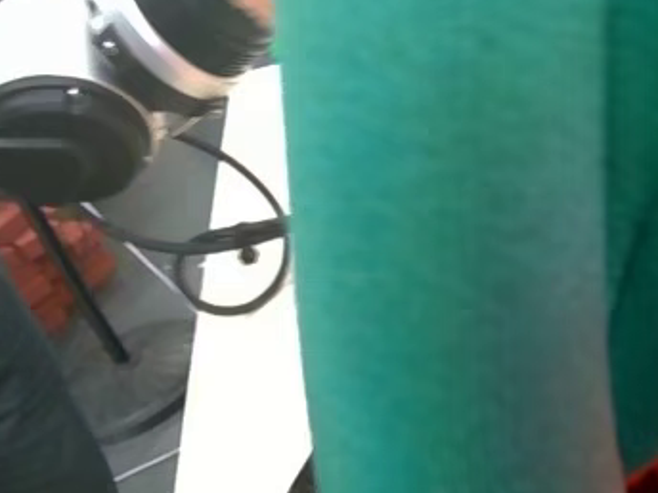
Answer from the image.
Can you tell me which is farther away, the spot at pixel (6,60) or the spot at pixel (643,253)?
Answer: That's the spot at pixel (6,60).
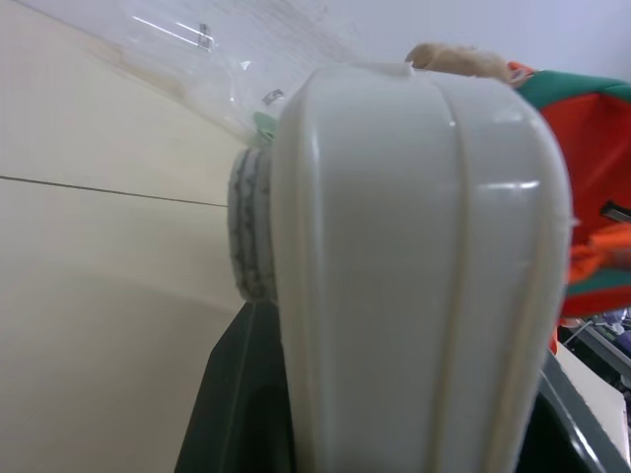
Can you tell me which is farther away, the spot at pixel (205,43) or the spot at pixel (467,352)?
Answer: That's the spot at pixel (205,43).
